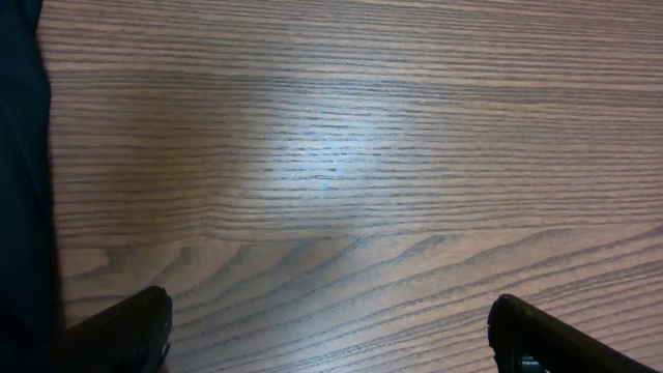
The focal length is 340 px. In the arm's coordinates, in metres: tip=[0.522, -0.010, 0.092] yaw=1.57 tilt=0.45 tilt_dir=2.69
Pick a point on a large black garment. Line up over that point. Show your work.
Large black garment: pixel (26, 241)
Going straight down, the gripper lands at: (296, 238)
Error right in the image ~ -0.124 m
Error up in the image ~ 0.005 m
Image right, in the arm's axes = (cos(yaw), sin(yaw)) = (cos(1.57), sin(1.57)) = (0.001, 1.000)
Image up, in the arm's axes = (-sin(yaw), cos(yaw)) = (-1.000, 0.001)
Move = error right * image right + error up * image up = -0.124 * (0.001, 1.000) + 0.005 * (-1.000, 0.001) = (-0.005, -0.124) m
Target = tip + move = (0.522, -0.010) + (-0.005, -0.124) = (0.517, -0.134) m
Length of the move = sqrt((-0.005)**2 + (-0.124)**2) = 0.124 m
Lined up before the move (within 0.02 m)? 0.124 >= 0.02, so no
